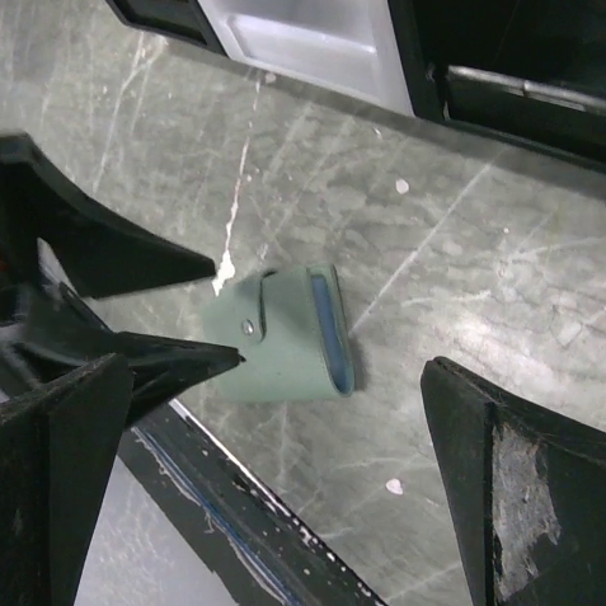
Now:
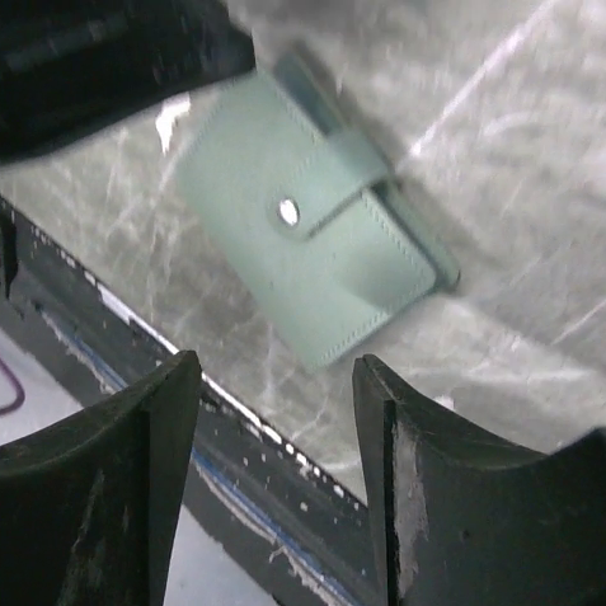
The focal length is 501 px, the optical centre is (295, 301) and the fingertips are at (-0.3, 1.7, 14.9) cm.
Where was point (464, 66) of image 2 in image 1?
[389, 268]
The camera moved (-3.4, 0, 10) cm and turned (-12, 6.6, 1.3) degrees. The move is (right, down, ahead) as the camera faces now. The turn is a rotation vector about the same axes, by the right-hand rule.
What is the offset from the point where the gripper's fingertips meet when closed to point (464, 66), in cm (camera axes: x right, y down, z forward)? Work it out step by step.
In image 1: (389, 268)
Lens distortion: small
With the camera's turn undone = (389, 268) rotated by (12, -6.6, -1.3) degrees = (330, 159)
Shift in x = 330 − 464 = -134 px
Pixels from centre = 330 − 295 = 35 px
Depth = (focal length × move right − pixels from centre × move ahead) ÷ shift = (501 × (-3.4) − 35 × 10) ÷ (-134) = (-1703.4 − 350) ÷ (-134) = -2053.4 ÷ (-134) = 15.3 cm
Right of the camera = (x − centre x) × depth ÷ focal length = (464 − 295) × 15.3 ÷ 501 = 5.2 cm
Down from the camera = (y − centre y) × depth ÷ focal length = (66 − 301) × 15.3 ÷ 501 = -7.2 cm
Offset = (right, down, depth) − fingertips = (5.2, -7.2, 15.3) − (-0.3, 1.7, 14.9) = (5.5, -8.9, 0.4) cm
Would closing now pinch that exact spot? no
